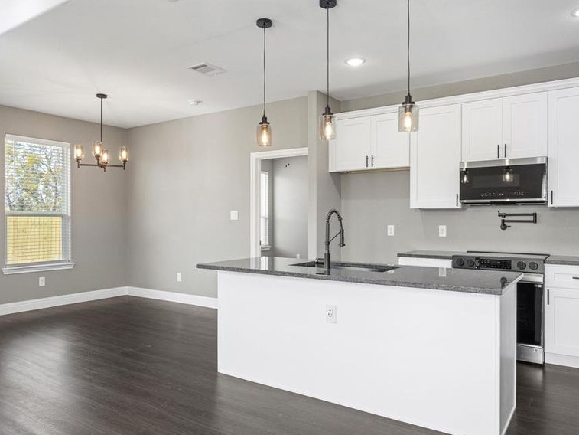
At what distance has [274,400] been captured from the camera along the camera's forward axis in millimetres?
2972

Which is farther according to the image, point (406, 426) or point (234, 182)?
point (234, 182)

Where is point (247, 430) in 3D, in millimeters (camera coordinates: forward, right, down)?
(2572, -245, 1239)

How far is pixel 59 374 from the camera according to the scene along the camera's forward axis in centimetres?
354

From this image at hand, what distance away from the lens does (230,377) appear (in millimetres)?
3417

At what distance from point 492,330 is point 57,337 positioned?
4.26 m

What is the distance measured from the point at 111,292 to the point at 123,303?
671 millimetres

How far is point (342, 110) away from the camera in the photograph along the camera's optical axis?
5.47 meters

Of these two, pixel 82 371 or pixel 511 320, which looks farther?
pixel 82 371

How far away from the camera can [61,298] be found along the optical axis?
6395 mm

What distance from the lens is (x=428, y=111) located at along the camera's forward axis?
4.53 metres

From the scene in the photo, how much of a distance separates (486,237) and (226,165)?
3.47 meters

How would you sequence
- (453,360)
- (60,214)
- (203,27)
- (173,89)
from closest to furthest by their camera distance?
(453,360) < (203,27) < (173,89) < (60,214)

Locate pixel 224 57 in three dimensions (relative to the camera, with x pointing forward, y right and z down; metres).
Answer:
(4.13, -0.60, -1.48)

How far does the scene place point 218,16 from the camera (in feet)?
10.8

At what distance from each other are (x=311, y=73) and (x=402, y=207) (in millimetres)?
1792

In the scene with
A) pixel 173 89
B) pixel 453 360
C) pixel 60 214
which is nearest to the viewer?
pixel 453 360

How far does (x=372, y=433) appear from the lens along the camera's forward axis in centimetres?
250

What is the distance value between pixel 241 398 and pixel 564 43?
3823 mm

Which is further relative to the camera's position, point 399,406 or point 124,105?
point 124,105

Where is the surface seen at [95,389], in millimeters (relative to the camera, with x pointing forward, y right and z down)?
(3216, -1415, 1251)

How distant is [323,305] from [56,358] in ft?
8.55

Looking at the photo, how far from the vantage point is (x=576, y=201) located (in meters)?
3.85
